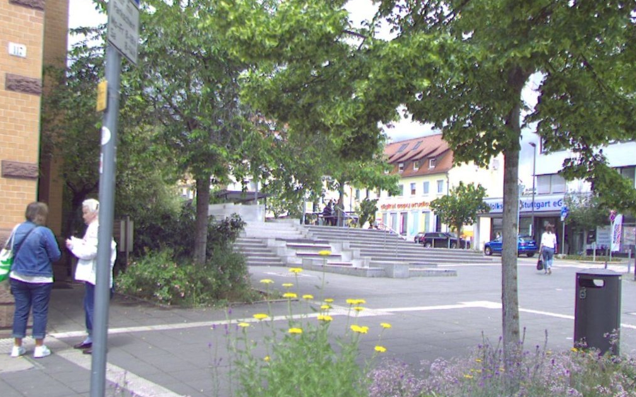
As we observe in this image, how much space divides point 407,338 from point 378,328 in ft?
2.22

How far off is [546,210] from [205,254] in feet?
144

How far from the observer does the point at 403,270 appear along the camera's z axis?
1841 centimetres

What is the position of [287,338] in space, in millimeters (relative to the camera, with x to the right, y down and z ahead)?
(-383, 1717, 7847)

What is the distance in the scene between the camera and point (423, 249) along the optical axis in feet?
89.9

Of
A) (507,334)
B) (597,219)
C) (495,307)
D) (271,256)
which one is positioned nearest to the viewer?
(507,334)

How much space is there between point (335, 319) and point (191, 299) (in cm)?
268

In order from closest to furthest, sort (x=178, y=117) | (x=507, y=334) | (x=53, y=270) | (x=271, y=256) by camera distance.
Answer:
(x=53, y=270), (x=507, y=334), (x=178, y=117), (x=271, y=256)

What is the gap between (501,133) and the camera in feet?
14.5

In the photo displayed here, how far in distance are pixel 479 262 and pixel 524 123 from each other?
22767 mm

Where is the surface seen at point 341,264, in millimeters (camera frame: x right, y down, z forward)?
(842, 2332, 23005)

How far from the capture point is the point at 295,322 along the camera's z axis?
918 cm

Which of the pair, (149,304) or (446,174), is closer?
(149,304)

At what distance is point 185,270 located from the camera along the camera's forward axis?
10.4 meters

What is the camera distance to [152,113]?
1049 centimetres

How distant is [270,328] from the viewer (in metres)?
8.60

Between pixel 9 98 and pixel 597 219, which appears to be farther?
pixel 597 219

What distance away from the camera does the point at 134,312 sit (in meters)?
9.56

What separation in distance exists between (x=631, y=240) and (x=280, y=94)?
46.2 m

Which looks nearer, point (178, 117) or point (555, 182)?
point (178, 117)

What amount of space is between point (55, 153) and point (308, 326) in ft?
22.3

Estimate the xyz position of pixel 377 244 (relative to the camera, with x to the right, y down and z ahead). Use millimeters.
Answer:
(2444, 1851, 26297)

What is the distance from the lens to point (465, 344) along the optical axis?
804cm
